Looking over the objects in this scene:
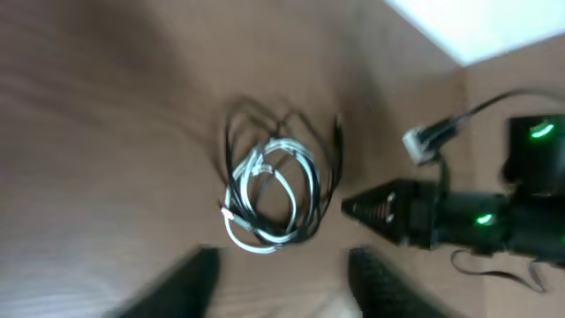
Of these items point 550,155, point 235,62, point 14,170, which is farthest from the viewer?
point 235,62

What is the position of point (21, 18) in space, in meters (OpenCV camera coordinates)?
(-0.184, -0.099, 0.199)

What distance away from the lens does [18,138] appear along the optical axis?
0.192 m

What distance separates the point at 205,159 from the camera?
28.0 centimetres

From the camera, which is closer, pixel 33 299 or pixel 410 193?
pixel 33 299

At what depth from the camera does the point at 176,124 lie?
10.37 inches

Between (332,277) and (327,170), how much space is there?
144 mm

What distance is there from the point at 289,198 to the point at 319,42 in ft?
0.740

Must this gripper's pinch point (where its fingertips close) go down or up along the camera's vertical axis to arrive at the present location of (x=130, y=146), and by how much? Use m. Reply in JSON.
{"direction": "up", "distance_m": 0.045}

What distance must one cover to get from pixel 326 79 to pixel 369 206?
20.2 cm

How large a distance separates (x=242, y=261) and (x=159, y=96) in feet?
0.592

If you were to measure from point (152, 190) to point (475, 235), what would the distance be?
28.0 centimetres

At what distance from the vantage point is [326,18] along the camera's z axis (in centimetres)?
42.2

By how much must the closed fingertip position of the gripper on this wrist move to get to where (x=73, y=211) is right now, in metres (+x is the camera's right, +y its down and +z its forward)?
(-0.154, 0.004, 0.113)

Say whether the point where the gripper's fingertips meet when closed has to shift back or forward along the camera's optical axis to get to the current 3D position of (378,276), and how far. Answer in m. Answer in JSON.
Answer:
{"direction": "back", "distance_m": 0.025}

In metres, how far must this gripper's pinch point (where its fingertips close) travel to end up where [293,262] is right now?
0.262

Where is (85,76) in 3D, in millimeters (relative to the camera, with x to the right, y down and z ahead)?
(-155, -65, 220)

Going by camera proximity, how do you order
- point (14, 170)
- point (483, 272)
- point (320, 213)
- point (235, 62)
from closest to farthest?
point (14, 170) < point (235, 62) < point (320, 213) < point (483, 272)

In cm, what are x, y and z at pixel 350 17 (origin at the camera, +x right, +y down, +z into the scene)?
(10.7, -23.2, 46.5)

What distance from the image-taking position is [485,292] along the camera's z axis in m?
0.779

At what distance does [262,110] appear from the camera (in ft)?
1.084

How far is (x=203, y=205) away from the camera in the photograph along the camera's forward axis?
27.4cm

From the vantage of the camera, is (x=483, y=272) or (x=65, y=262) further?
(x=483, y=272)

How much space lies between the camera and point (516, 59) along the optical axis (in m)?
0.763

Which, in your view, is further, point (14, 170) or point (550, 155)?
point (550, 155)

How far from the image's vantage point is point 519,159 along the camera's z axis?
0.228m

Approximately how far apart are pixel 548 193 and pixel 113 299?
349mm
